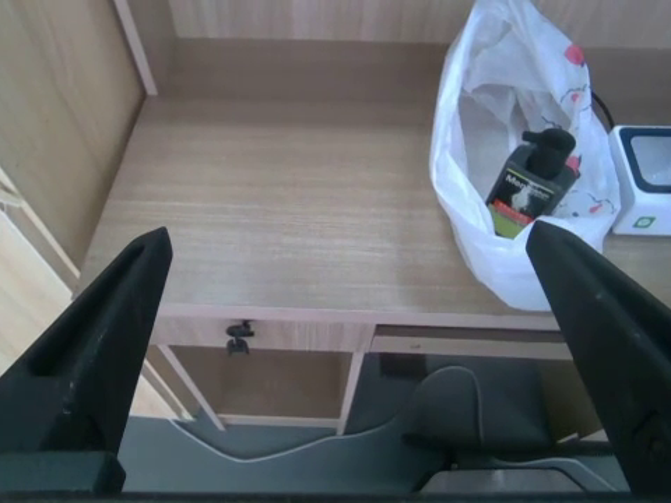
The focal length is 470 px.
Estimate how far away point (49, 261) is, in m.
0.49
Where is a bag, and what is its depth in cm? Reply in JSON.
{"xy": [481, 222], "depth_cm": 38.3}
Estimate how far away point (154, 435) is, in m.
1.07
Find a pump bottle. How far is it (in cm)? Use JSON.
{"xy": [529, 176], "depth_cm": 43.1}
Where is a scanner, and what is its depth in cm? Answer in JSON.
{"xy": [659, 203], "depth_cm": 46.9}
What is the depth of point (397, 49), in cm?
70.0
